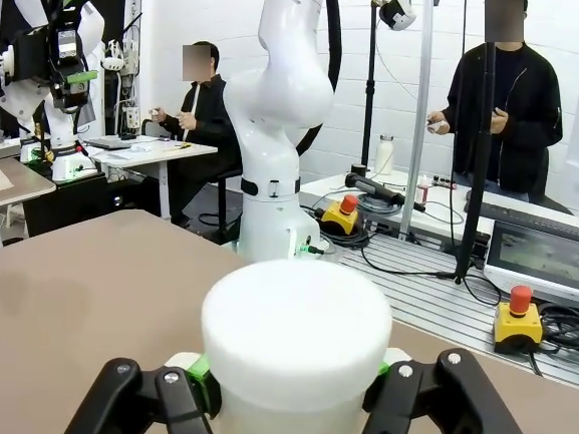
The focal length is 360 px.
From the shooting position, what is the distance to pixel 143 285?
1.348 ft

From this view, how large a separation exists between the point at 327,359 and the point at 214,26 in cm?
385.7

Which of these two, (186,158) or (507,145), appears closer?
(507,145)

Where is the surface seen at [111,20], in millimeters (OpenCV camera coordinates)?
(-2264, -2529, 3781)

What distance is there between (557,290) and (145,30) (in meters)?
4.849

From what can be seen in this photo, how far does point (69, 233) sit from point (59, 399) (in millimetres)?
397

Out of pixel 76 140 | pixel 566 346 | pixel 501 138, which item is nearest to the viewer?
pixel 566 346

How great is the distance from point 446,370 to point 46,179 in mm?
1700

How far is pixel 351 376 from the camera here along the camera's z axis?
8.2 cm

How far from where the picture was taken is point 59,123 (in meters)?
1.318

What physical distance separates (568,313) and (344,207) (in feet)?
1.894

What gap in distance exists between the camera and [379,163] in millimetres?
1437

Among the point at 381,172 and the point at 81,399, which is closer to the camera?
the point at 81,399

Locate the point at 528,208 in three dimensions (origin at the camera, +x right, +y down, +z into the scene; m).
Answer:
(0.818, -0.032, 1.058)

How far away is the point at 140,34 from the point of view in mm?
3997

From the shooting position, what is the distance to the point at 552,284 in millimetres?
581

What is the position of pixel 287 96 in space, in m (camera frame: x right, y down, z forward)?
(-0.003, -0.196, 0.571)

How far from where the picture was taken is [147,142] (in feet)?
6.780

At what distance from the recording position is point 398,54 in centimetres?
236.4

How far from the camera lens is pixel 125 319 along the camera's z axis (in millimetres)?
345

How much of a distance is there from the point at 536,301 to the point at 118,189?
2.511m

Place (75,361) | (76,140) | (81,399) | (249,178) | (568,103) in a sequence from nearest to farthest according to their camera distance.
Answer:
(81,399) < (75,361) < (249,178) < (76,140) < (568,103)

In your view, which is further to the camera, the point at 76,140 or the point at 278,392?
the point at 76,140
